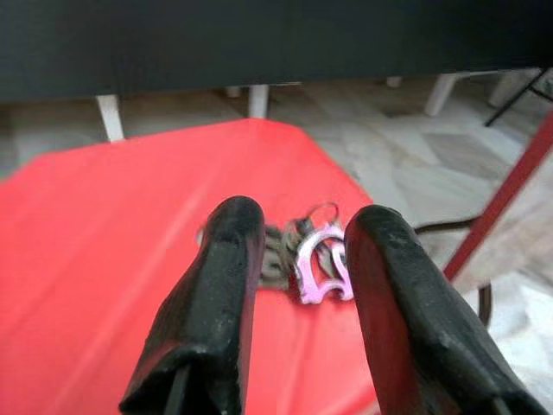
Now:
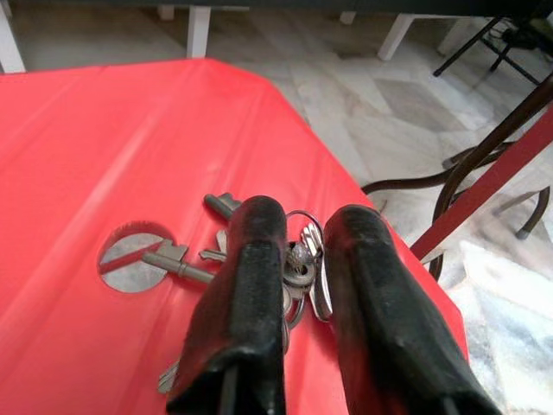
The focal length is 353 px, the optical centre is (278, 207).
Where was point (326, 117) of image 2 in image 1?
[374, 170]
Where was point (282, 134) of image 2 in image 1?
[305, 171]
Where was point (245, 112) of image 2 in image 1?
[279, 157]
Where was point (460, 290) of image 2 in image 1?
[523, 340]
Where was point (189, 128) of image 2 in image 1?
[239, 168]
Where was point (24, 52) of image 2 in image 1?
[125, 127]
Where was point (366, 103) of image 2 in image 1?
[414, 155]
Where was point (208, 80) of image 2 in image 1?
[254, 137]
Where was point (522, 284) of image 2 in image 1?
out of view
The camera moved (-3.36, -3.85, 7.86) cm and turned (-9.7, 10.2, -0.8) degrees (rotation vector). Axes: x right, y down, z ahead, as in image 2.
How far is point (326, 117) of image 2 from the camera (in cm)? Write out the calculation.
Match in image 1: (374, 170)
Lens distortion: small
Without the rotation = (374, 170) rotated by (9.7, -10.2, 0.8) degrees = (312, 111)
Shift in x = 312 − 326 = -14 px
Pixels from centre = 312 − 278 = 34 px
Depth = (focal length × move right − pixels from centre × move ahead) ÷ shift = (353 × (-3.36) − 34 × 7.86) ÷ (-14) = (-1186.08 − 267.24) ÷ (-14) = -1453.32 ÷ (-14) = 103.8 cm
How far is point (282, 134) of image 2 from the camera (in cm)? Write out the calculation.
Match in image 1: (305, 171)
Lens distortion: small
Without the rotation = (305, 171) rotated by (9.7, -10.2, 0.8) degrees = (243, 109)
Shift in x = 243 − 282 = -39 px
Pixels from centre = 243 − 278 = -35 px
Depth = (focal length × move right − pixels from centre × move ahead) ÷ shift = (353 × (-3.36) − (-35) × 7.86) ÷ (-39) = (-1186.08 − (-275.1)) ÷ (-39) = -910.98 ÷ (-39) = 23.4 cm
